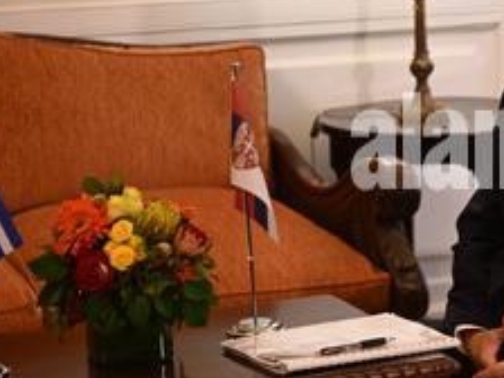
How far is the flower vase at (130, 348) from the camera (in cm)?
285.2
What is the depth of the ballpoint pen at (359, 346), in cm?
287.2
